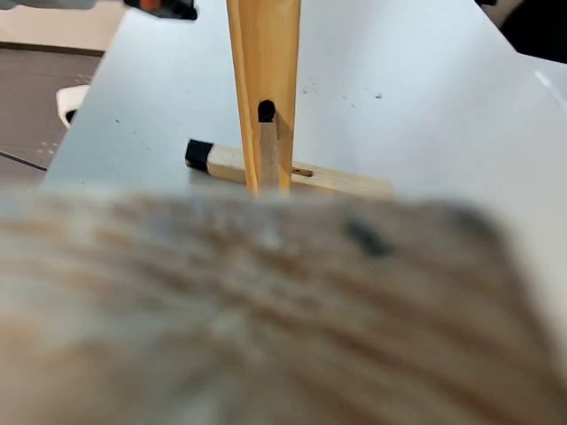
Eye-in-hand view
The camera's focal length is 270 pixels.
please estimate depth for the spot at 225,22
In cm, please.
46.5 centimetres
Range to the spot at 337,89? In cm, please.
41.8 centimetres
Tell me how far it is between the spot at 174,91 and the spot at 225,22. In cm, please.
20.5 centimetres
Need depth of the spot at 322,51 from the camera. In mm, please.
463 millimetres
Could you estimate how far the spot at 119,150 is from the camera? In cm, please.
30.4 centimetres
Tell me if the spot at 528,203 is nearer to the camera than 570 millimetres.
Yes
